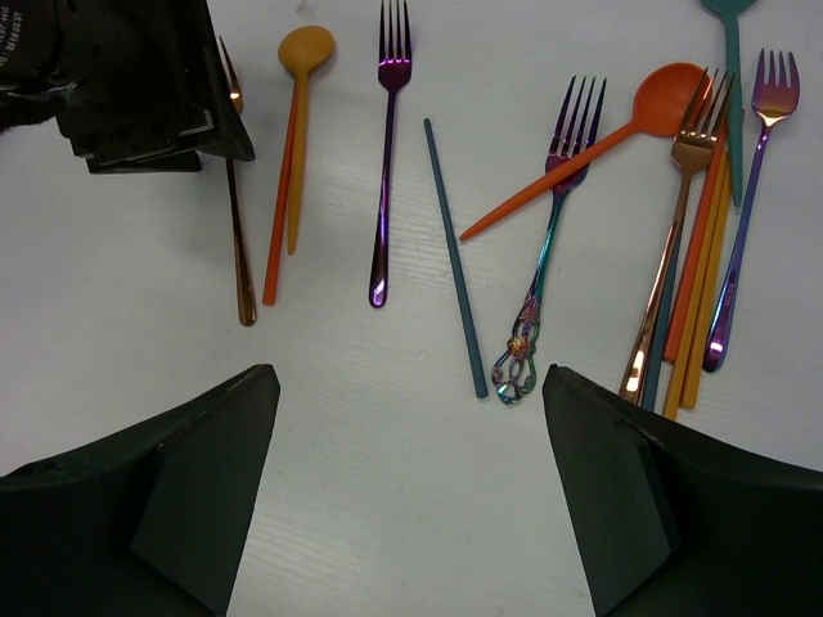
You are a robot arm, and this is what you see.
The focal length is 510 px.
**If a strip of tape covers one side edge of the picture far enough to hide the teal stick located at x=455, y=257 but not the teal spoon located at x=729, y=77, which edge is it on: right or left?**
left

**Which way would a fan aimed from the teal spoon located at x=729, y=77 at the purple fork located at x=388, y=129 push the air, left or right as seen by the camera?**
left

